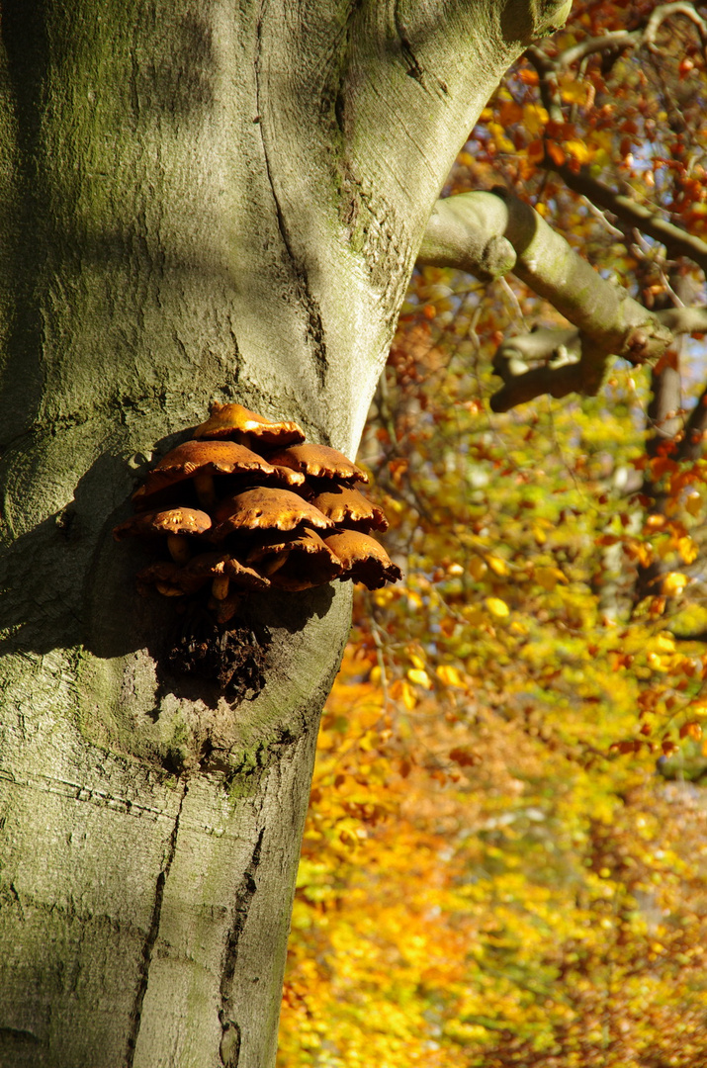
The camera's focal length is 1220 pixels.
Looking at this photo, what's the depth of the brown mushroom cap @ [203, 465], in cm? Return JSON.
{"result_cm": 98.9}
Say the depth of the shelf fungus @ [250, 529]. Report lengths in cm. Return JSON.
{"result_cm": 98.1}
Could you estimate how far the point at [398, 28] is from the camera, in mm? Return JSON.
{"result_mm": 1338}
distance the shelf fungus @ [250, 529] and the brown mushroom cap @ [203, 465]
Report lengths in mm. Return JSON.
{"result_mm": 65}
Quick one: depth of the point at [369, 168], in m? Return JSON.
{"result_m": 1.287}
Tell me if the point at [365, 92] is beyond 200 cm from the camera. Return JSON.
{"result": false}
